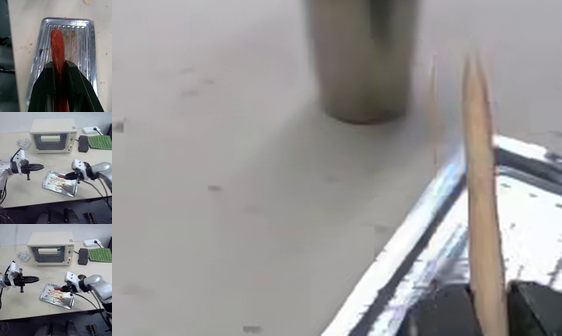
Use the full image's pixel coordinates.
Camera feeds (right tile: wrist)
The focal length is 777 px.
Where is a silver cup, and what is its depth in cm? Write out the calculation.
Pixel: (361, 14)
Endpoints: (306, 23), (419, 3)
Span in pixels = sqrt((419 - 306)^2 + (23 - 3)^2) = 115 px
True span: about 4.9 cm
Depth = focal length * true span / span in pixels = 777 * 4.9 / 115 = 33.1 cm
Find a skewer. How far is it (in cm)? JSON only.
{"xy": [484, 219], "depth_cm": 11.4}
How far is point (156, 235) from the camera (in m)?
0.295
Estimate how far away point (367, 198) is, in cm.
31.5
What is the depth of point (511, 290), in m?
0.096
